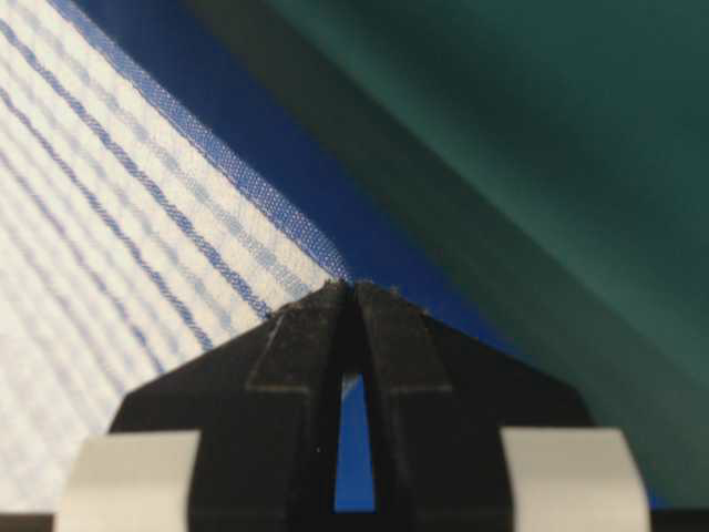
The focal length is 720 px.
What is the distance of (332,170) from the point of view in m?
0.39

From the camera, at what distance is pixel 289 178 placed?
0.39 metres

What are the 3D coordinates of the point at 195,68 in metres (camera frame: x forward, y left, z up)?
(0.427, 0.092, 0.123)

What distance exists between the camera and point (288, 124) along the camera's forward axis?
1.336ft

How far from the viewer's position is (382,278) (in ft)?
1.18

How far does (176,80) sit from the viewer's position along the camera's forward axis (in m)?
0.42

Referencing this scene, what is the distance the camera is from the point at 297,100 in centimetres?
39.6

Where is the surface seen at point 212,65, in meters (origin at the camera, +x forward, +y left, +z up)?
(0.428, 0.082, 0.125)

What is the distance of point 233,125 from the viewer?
16.01 inches

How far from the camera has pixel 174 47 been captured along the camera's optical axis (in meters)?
0.43

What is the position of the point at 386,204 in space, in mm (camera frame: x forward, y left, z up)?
(369, -18, 37)

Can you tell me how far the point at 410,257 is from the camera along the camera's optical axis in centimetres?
36.7
